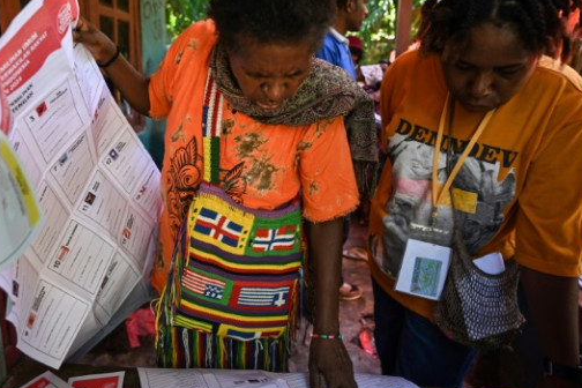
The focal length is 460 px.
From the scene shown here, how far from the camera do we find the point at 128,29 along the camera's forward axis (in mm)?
2471

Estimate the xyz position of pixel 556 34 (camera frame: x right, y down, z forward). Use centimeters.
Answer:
(59, -36, 106)

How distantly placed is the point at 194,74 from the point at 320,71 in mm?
297

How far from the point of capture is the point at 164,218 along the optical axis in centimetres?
125

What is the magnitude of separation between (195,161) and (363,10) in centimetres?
283

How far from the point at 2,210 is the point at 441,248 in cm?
102

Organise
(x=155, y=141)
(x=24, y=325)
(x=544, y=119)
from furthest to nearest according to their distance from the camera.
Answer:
(x=155, y=141), (x=544, y=119), (x=24, y=325)

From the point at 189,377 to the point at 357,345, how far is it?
180 cm

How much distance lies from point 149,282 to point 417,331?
0.80 meters

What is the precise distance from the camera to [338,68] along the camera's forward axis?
1132mm

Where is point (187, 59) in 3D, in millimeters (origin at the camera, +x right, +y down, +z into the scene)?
(-250, -325, 1090)

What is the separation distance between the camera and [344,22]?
333cm

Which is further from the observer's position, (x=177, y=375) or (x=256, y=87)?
(x=177, y=375)

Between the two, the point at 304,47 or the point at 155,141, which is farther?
the point at 155,141

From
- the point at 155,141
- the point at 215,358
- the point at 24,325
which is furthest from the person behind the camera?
the point at 155,141

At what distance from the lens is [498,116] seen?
1155mm

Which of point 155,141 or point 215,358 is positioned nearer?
point 215,358

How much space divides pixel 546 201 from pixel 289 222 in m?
0.60

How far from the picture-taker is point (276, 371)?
54.4 inches

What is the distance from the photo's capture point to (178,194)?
1165 mm

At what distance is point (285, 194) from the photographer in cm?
114

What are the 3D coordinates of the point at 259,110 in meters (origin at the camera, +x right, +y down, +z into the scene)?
(-0.07, -0.19, 1.03)

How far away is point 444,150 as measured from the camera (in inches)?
48.4
